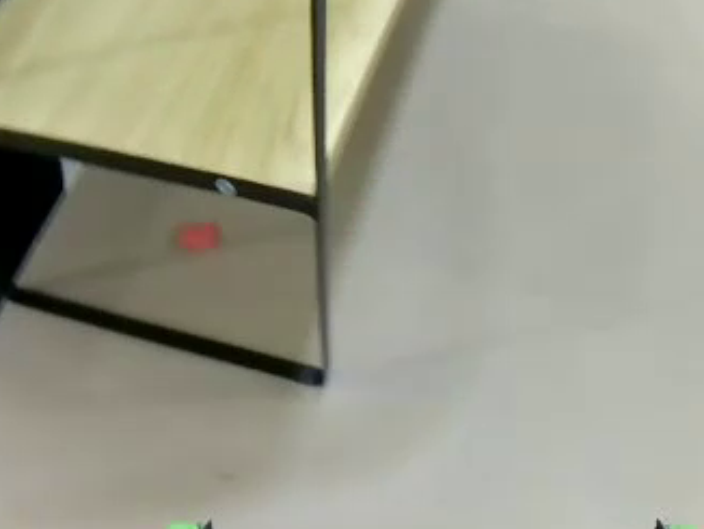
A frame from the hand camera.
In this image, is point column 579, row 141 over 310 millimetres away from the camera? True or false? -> True.
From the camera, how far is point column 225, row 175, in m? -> Depth: 0.302 metres.
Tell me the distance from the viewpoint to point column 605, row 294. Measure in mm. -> Roughly 465 millimetres from the viewpoint.
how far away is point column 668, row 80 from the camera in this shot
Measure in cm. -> 58.4 centimetres, roughly.
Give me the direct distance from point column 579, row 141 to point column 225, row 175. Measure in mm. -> Around 321 millimetres, point to point.
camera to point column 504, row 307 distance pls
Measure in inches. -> About 18.0 inches from the camera.
